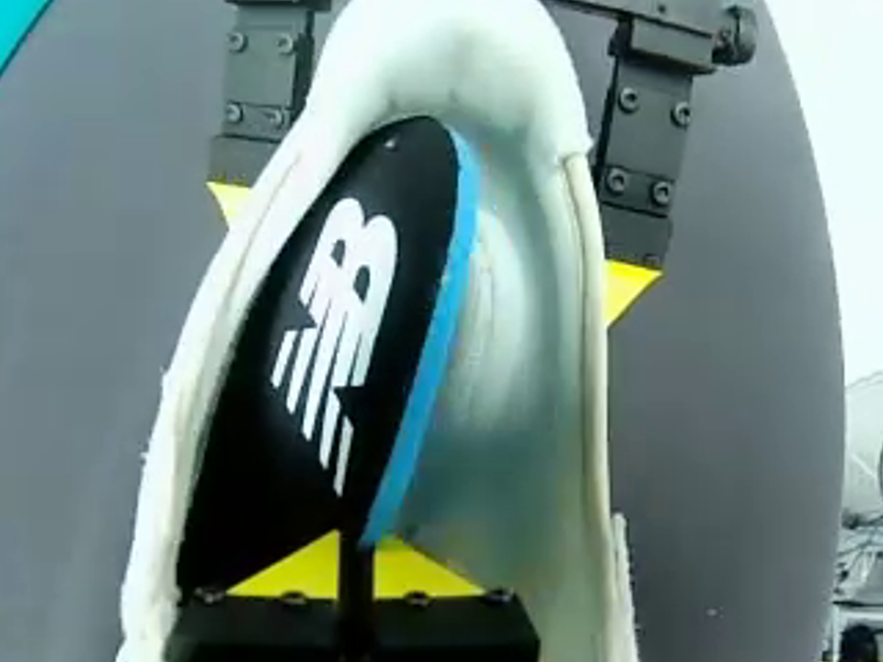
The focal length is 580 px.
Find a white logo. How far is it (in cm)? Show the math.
Pixel: (357, 246)
Edge pixels: (306, 436), (361, 205)
Size in the image = √((361 − 306)² + (436 − 205)²) = 237 px
Physical size ≈ 4.9 cm
Distance = focal length × physical size / size in the image = 580 × 4.9 / 237 = 12.0 cm
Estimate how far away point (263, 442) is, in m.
0.124
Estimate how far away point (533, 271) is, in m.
0.113
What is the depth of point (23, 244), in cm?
20.5
